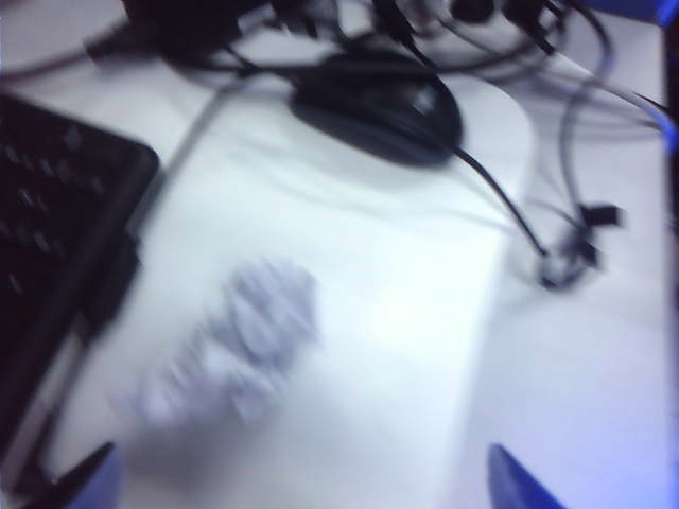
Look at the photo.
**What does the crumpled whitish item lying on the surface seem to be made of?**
thin paper or tissue

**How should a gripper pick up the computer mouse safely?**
grip its sides gently, avoiding the cable

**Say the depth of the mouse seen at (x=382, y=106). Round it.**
27 centimetres

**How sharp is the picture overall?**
The picture is blurry, with soft edges throughout.

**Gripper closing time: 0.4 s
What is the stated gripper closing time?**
0.4 s

